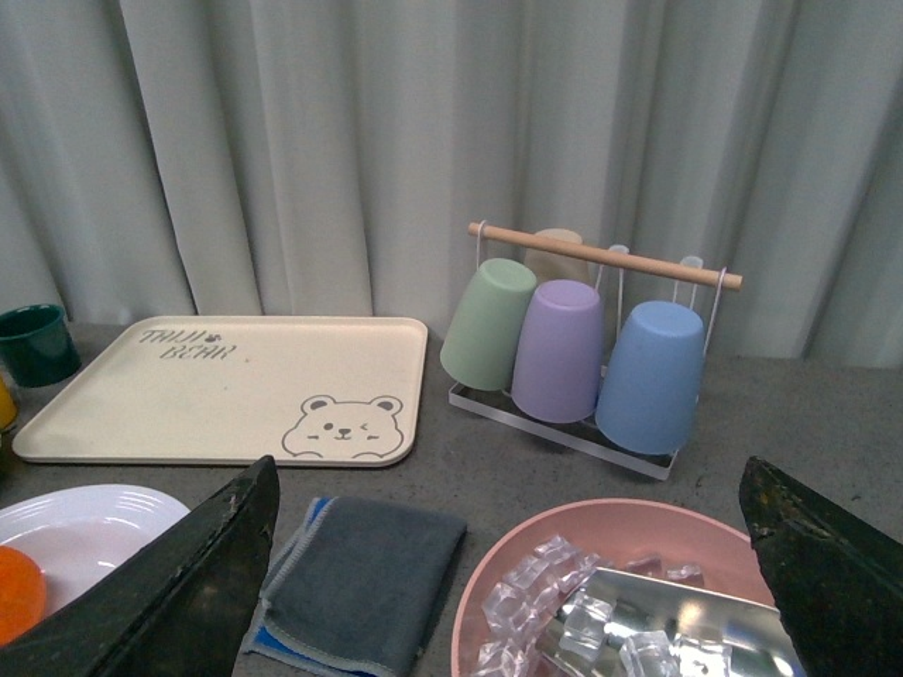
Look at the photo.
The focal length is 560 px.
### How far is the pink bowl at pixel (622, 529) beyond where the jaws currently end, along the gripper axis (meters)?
about 0.168 meters

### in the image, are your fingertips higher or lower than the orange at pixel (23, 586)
higher

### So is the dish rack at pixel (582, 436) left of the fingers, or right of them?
right

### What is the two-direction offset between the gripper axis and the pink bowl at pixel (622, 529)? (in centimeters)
9.7 centimeters right / 20.3 centimeters down

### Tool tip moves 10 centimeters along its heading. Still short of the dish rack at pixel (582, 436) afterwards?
yes

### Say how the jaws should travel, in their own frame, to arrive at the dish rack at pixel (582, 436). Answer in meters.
0.112 meters right / 0.267 meters down / 0.337 meters forward

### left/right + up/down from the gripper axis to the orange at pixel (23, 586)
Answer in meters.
0.288 meters left / 0.248 meters down

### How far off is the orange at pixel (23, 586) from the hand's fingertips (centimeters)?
about 41.3 centimeters

